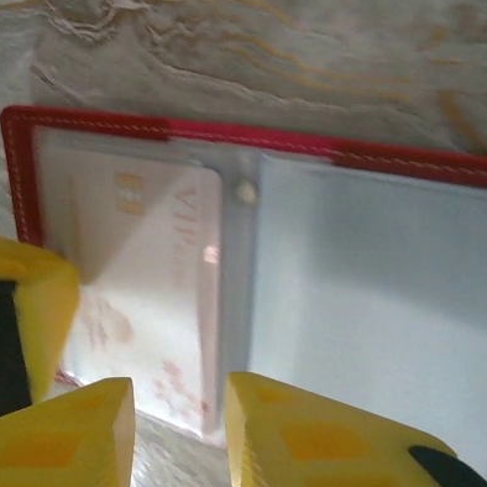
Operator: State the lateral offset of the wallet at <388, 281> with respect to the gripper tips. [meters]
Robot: The TCP must translate sideways to align with the wallet at <388, 281>, by 0.048 meters to the right.
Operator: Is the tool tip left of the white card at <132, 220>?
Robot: no
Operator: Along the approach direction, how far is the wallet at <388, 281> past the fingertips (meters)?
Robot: Moving straight along its axis, the tool tip reaches the level of the wallet at <388, 281> after 0.023 meters.
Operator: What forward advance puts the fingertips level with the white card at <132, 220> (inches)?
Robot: The along-axis distance from the fingertips to the white card at <132, 220> works out to 2.1 inches.
